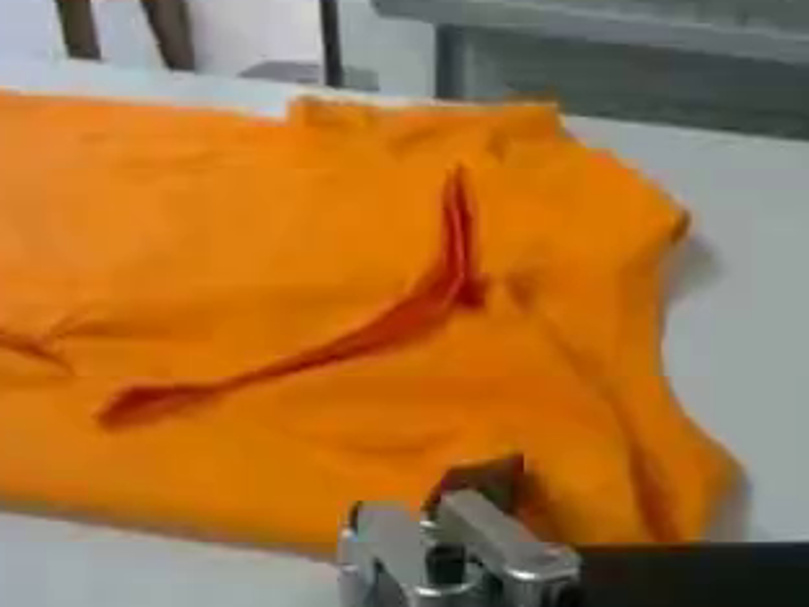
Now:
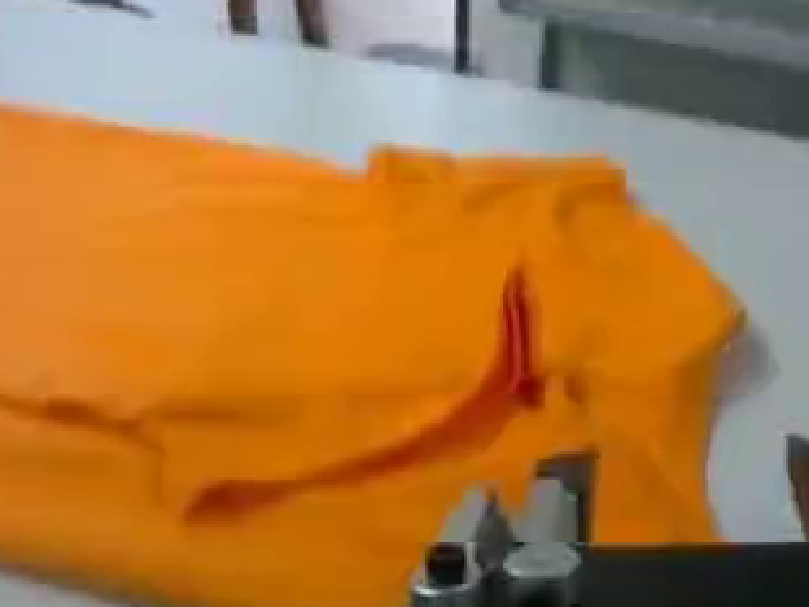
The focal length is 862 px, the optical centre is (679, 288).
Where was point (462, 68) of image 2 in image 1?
[335, 82]
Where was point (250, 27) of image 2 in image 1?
[90, 51]
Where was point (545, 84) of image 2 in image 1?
[440, 92]
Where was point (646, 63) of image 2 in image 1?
[552, 64]
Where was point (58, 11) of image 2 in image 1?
out of view
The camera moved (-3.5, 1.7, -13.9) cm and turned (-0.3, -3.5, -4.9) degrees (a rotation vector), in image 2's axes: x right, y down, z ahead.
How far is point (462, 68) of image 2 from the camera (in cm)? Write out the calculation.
Match in image 1: (335, 82)
Lens distortion: small
Corrected for the turn = (335, 82) rotated by (0.3, 3.5, 4.9) degrees = (413, 56)
Disparity in x = 413 − 462 = -49 px
Pixels from centre = 413 − 679 = -266 px
Depth = (focal length × move right − pixels from centre × move ahead) / disparity = (862 × (-3.5) − (-266) × (-13.9)) / (-49) = (-3017 − 3697.4) / (-49) = -6714.4 / (-49) = 137.0 cm
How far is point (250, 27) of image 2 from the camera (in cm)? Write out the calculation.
Match in image 1: (90, 51)
Lens distortion: small
Corrected for the turn = (90, 51) rotated by (0.3, 3.5, 4.9) degrees = (185, 10)
Disparity in x = 185 − 250 = -65 px
Pixels from centre = 185 − 679 = -494 px
Depth = (focal length × move right − pixels from centre × move ahead) / disparity = (862 × (-3.5) − (-494) × (-13.9)) / (-65) = (-3017 − 6866.6) / (-65) = -9883.6 / (-65) = 152.1 cm
